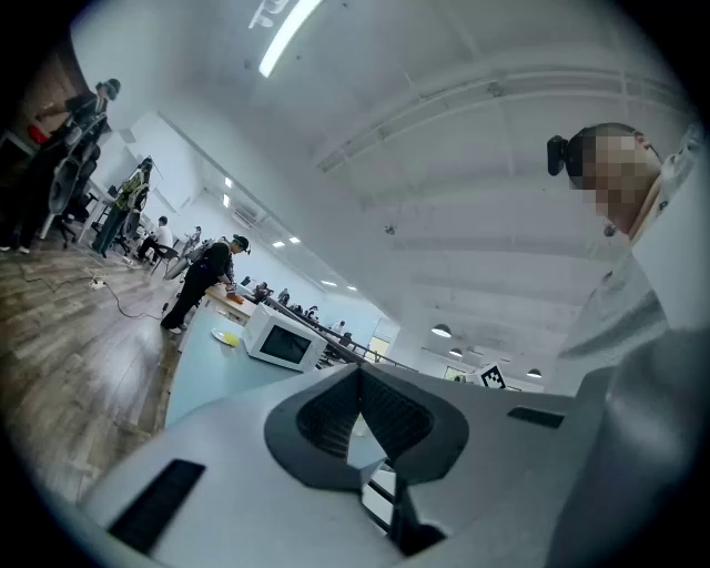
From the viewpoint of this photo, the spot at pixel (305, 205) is 2.69 metres away.
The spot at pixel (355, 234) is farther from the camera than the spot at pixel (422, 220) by 0.48 metres.
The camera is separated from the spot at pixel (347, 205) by 3.24 metres.
